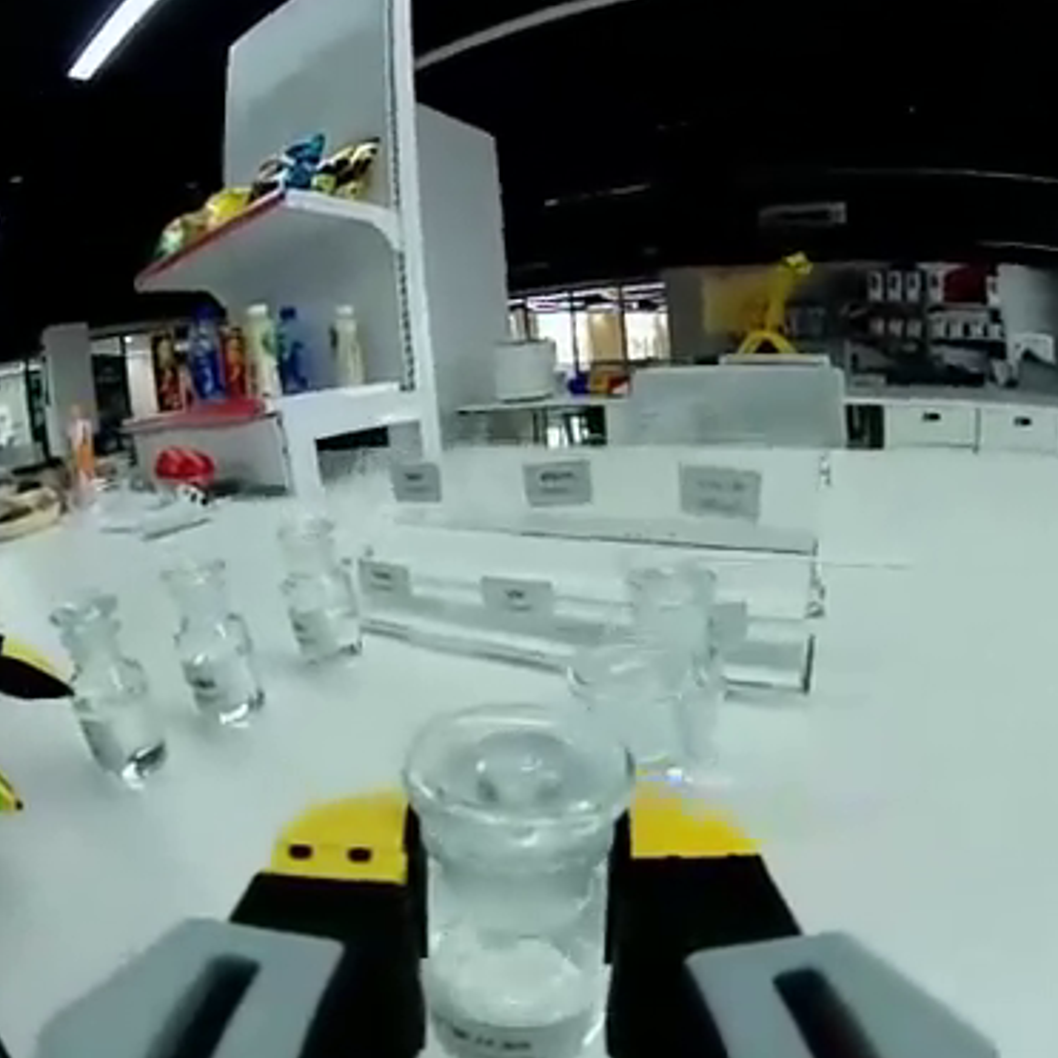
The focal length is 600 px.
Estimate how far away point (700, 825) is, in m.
0.08
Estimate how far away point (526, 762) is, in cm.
9.5
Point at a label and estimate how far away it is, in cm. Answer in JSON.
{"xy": [711, 489], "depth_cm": 34.5}
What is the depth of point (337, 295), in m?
1.23
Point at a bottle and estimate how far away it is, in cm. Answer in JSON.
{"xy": [209, 637], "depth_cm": 29.5}
